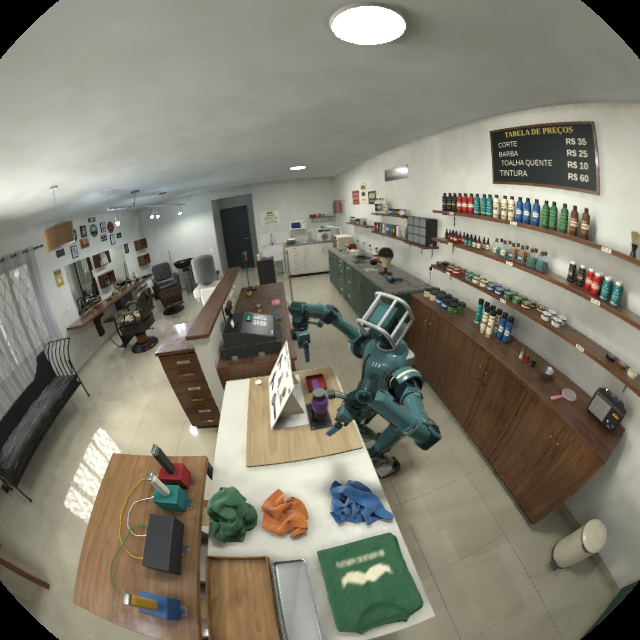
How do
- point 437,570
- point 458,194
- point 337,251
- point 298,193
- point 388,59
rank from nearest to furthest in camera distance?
point 388,59 < point 437,570 < point 458,194 < point 337,251 < point 298,193

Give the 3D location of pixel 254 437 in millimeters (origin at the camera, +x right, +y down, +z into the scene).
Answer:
(-323, 579, 1105)

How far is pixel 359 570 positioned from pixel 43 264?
5075 mm

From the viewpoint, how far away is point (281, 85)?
39.87 inches

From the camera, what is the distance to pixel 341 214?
19.245 ft

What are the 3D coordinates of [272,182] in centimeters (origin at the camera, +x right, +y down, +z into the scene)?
(-124.4, -360.1, 575.8)

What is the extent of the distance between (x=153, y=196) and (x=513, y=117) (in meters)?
5.893

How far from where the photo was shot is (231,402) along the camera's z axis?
53.23 inches

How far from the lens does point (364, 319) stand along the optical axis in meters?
1.093

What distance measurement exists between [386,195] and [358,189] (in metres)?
1.280

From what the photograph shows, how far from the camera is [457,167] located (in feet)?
5.847

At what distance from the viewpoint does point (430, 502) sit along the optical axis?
4.308ft

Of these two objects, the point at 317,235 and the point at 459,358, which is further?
the point at 317,235

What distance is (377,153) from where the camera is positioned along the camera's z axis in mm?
3136

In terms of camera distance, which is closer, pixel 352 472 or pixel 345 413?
pixel 345 413

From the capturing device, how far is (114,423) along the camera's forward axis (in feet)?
6.602

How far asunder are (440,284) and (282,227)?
4.939m

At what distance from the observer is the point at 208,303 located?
1884mm

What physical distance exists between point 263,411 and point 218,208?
7.436 meters

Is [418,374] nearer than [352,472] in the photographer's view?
No

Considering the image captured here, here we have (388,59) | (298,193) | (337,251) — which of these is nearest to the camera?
(388,59)

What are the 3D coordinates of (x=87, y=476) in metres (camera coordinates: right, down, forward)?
(-2.281, 1.535, 1.310)

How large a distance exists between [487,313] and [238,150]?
10.151ft
